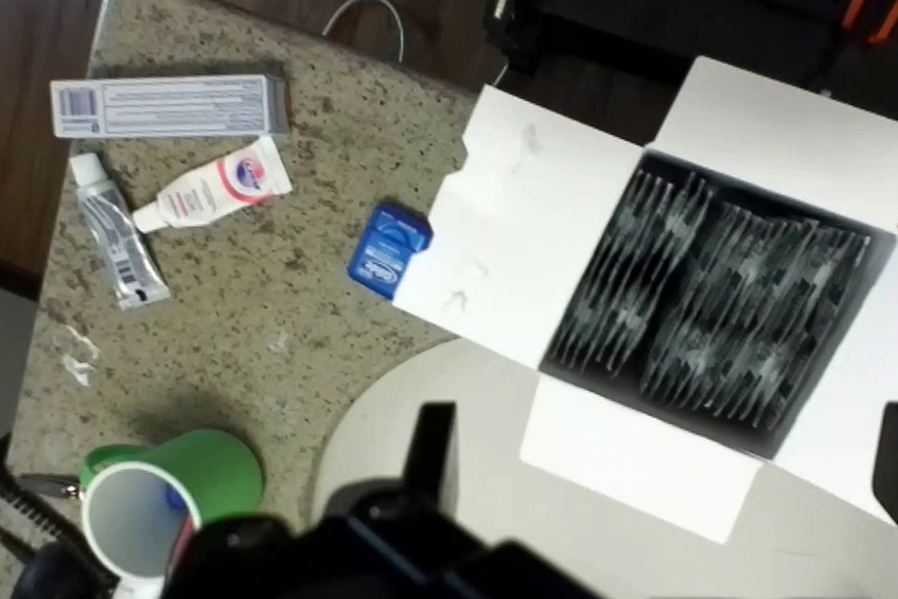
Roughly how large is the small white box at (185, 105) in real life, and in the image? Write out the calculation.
Actual size ≈ 14.5 cm
Opposite edges: (52, 108), (287, 104)
Size in pixels = √((287 − 52)² + (108 − 104)²) = 235 px
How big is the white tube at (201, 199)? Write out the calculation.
Actual size ≈ 10.1 cm
Opposite edges: (139, 229), (281, 162)
Size in pixels = √((281 − 139)² + (229 − 162)²) = 157 px
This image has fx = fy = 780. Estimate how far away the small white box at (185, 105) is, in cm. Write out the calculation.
Depth = focal length × actual size / size in pixels = 780 × 14.5 / 235 = 48.1 cm
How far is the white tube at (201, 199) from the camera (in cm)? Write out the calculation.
Depth = focal length × actual size / size in pixels = 780 × 10.1 / 157 = 50.2 cm
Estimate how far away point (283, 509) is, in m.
0.523
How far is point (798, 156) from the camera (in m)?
0.288
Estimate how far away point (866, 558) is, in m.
0.476
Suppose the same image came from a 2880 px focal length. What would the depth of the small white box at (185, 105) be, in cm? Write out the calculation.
Depth = focal length × actual size / size in pixels = 2880 × 14.5 / 235 = 177.7 cm
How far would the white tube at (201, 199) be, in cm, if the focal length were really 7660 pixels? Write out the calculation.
Depth = focal length × actual size / size in pixels = 7660 × 10.1 / 157 = 492.8 cm
